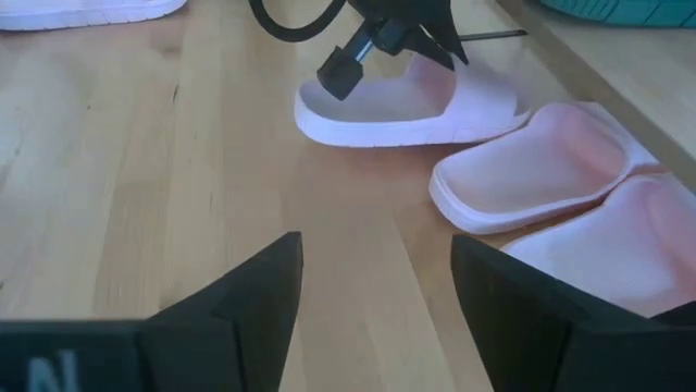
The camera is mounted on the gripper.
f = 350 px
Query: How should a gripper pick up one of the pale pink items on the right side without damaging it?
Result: The gripper should close gently on the strap or the side edge, as the material appears soft, and lift it slowly.
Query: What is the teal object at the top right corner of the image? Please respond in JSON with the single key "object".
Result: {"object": "shoe or slipper, only partly visible"}
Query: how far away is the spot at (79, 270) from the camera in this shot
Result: 27.3 cm
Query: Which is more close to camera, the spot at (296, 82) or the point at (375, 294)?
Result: The point at (375, 294)
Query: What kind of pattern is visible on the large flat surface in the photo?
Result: The surface shows a light wood grain arranged in plank-like strips.
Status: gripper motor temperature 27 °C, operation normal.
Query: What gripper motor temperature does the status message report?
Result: The status message reports a gripper motor temperature of 27 °C.
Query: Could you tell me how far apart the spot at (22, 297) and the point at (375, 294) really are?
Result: 26.3 cm
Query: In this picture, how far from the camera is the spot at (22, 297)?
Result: 25.9 cm
